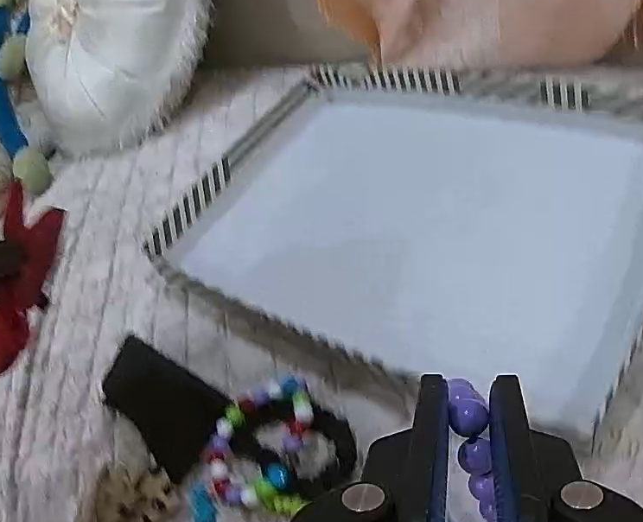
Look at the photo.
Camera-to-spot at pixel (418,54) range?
Approximately 47.3 cm.

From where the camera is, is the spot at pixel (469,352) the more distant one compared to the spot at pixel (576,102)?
No.

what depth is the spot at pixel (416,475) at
Approximately 8.4 cm.

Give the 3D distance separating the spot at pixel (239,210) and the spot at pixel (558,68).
Approximately 28.9 cm.

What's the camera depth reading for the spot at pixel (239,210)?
Approximately 42.5 cm.

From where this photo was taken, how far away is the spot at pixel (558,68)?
Approximately 39.6 cm.

